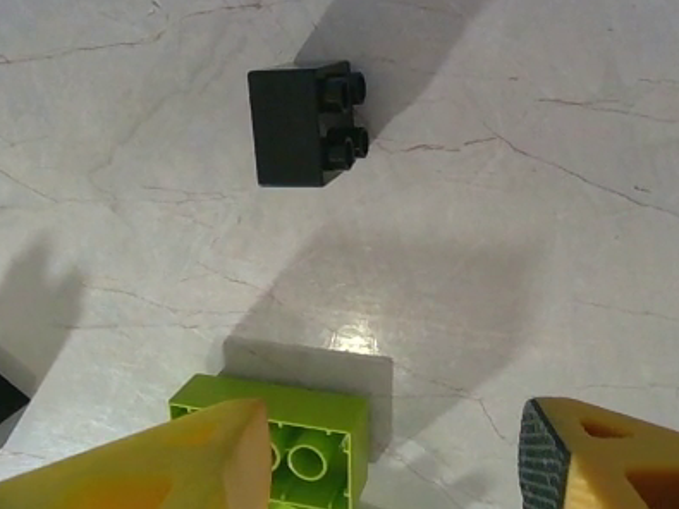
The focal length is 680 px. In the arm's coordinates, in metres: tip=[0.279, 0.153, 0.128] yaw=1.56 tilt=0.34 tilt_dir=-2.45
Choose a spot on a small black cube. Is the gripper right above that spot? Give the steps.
Small black cube: pixel (305, 126)
Going straight down, the gripper lands at: (479, 220)
Offset right in the picture ≈ -0.042 m
Offset up in the picture ≈ 0.032 m
Picture right, in the arm's axes = (cos(yaw), sin(yaw)) = (cos(1.56), sin(1.56)) = (0.011, 1.000)
Picture up, in the arm's axes = (-sin(yaw), cos(yaw)) = (-1.000, 0.011)
Move = offset right × picture right + offset up × picture up = -0.042 × (0.011, 1.000) + 0.032 × (-1.000, 0.011) = (-0.032, -0.042) m
Target = tip + move = (0.279, 0.153) + (-0.032, -0.042) = (0.247, 0.111) m
Length of the move = √((-0.032)² + (-0.042)²) = 0.053 m
Lined up (within 0.02 m)? 0.053 ≥ 0.02, so no
